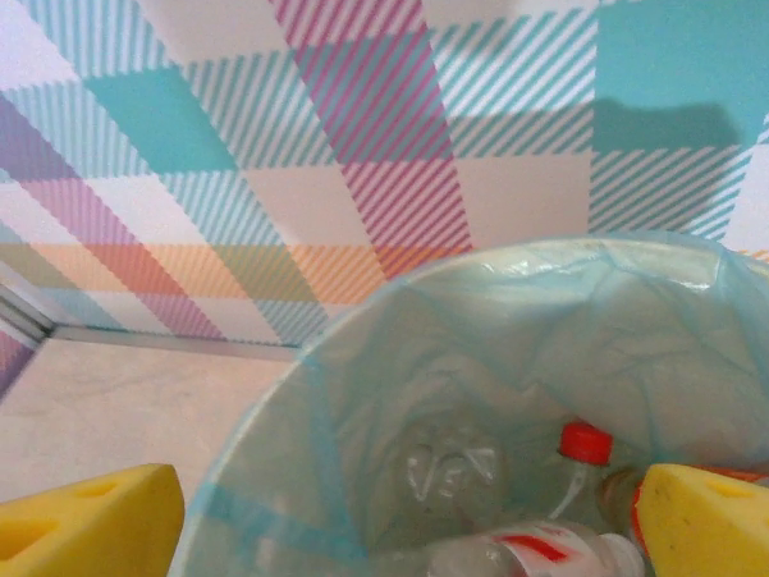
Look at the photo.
required lateral move for the bin liner = right
Image up/down needed from the gripper's centerline for the bottle at column 618, row 491 = down
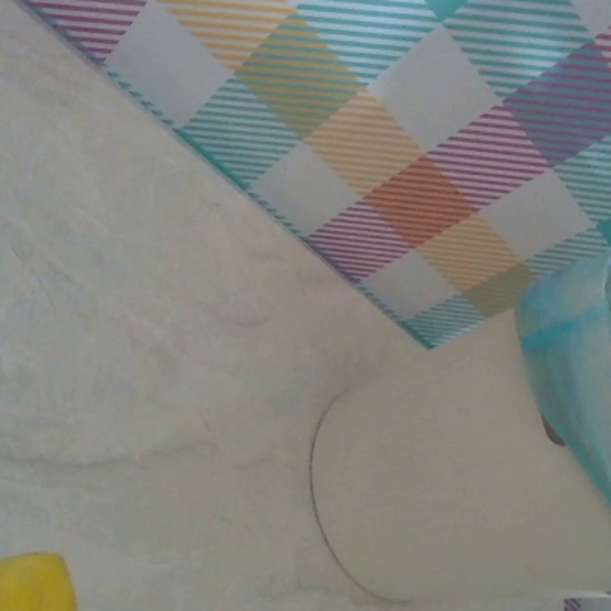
required lateral move for the teal bag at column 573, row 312 = right
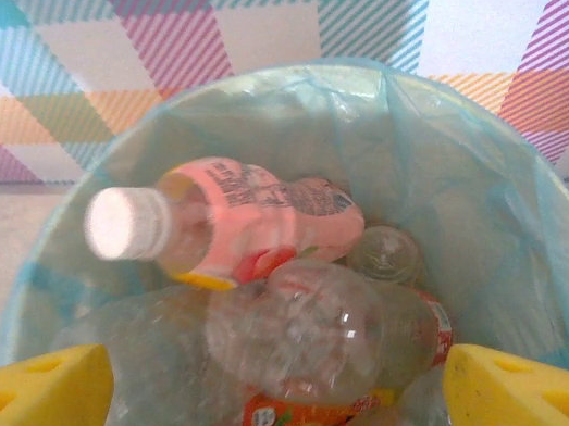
required lateral move for the bin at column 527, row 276 = right
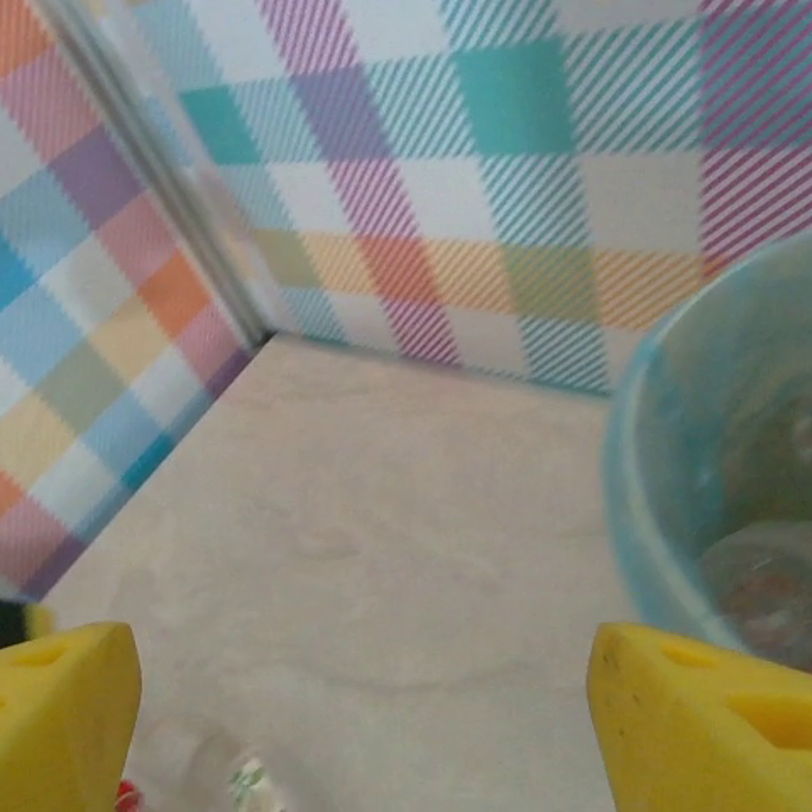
required lateral move for the bottle at column 807, row 591 = right
